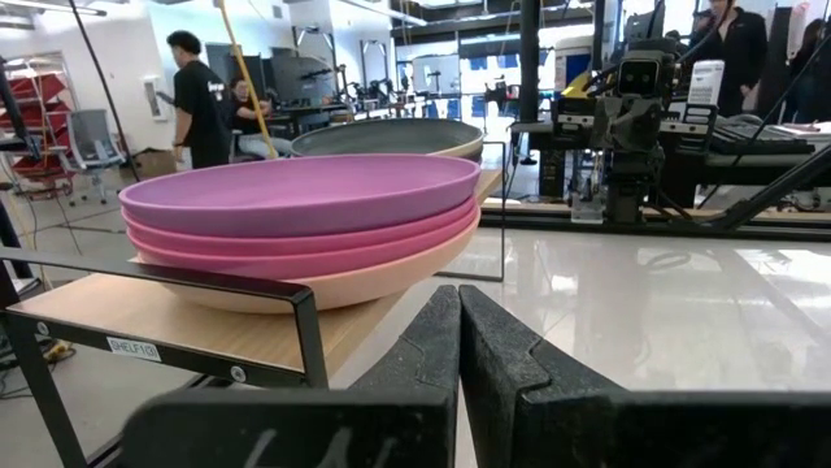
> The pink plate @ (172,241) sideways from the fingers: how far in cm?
left 11.0
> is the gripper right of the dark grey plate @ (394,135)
Yes
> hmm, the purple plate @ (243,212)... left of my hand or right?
left
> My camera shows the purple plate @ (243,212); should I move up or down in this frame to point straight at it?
up
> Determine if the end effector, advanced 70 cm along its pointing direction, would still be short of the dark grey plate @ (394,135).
No
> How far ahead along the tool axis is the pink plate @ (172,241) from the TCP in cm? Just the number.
6.2
